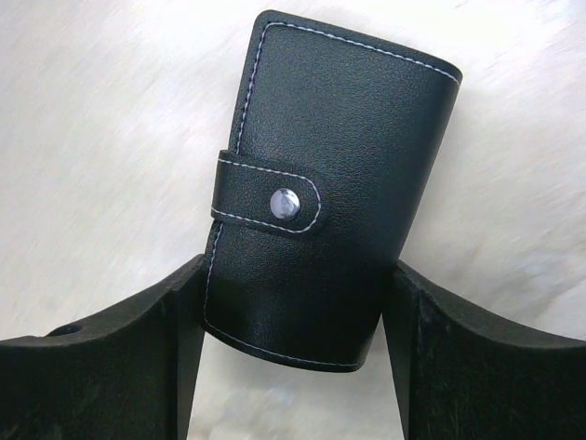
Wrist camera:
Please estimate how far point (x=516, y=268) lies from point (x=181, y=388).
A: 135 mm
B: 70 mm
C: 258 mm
A
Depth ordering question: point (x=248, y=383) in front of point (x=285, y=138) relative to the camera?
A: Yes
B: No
B
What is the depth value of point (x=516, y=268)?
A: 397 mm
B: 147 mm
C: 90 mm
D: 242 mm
B
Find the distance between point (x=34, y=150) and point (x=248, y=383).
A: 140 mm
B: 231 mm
A
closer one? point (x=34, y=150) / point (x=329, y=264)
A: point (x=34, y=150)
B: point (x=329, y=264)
B
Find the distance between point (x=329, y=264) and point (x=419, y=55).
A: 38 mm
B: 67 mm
B
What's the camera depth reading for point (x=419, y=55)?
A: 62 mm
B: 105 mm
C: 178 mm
B
